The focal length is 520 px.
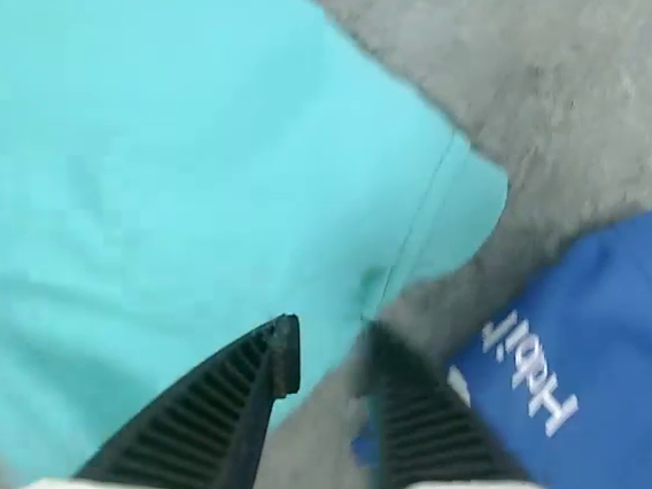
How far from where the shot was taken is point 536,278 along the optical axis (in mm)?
232

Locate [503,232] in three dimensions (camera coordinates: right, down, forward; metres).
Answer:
(0.079, -0.005, 0.230)

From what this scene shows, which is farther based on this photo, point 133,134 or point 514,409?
point 514,409

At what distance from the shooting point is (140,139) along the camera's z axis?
0.638 ft

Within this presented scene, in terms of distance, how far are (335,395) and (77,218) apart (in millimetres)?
123

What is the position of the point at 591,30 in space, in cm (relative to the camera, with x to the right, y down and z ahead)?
(11.9, -9.6, 23.1)

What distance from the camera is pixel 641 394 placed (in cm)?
22.9

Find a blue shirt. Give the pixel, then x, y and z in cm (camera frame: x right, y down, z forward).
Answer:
(577,362), at (11.0, 5.1, 22.4)

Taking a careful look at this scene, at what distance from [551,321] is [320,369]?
9.9 cm

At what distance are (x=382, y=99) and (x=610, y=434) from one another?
0.176 meters

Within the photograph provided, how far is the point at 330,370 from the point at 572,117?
156 millimetres

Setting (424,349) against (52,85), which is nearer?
(52,85)

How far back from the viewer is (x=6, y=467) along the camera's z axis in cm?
19.2

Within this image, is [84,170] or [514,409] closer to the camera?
[84,170]

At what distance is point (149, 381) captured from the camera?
0.201 metres

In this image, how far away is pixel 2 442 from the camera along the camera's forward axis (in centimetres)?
19.1

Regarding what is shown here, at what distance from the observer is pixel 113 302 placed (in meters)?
0.196

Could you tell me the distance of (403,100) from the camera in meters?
0.215
